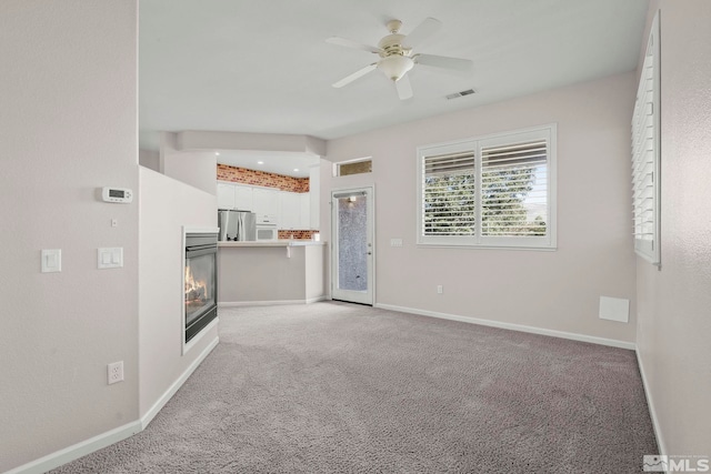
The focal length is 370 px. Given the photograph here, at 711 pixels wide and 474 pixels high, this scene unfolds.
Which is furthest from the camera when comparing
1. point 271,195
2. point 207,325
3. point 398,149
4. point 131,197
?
point 271,195

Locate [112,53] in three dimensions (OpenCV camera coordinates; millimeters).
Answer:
(-1376, -1039, 2076)

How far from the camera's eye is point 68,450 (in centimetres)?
191

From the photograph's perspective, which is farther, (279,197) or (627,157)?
(279,197)

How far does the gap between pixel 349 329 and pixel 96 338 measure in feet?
9.60

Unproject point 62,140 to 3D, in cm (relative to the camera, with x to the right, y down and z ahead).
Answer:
(-152, -50, 190)

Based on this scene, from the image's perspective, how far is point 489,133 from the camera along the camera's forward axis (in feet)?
15.2

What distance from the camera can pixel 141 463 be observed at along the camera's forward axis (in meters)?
1.88

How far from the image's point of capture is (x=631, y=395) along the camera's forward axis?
262cm

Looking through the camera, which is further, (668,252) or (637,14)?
(637,14)

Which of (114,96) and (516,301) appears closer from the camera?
(114,96)

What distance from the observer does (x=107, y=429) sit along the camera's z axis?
2.07 meters

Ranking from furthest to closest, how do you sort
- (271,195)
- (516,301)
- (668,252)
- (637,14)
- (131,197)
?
1. (271,195)
2. (516,301)
3. (637,14)
4. (131,197)
5. (668,252)

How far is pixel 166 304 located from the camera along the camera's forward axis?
8.70 ft

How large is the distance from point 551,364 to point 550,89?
9.76 ft

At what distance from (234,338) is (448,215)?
3139 millimetres

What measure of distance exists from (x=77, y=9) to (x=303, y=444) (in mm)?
2643

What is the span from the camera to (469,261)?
4.84 metres

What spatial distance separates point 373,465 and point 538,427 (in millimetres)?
1065

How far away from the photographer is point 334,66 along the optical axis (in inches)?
142

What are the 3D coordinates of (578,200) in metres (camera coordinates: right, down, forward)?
(2.43, -0.40, 4.00)

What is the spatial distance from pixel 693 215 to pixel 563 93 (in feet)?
10.9

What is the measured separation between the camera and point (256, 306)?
234 inches
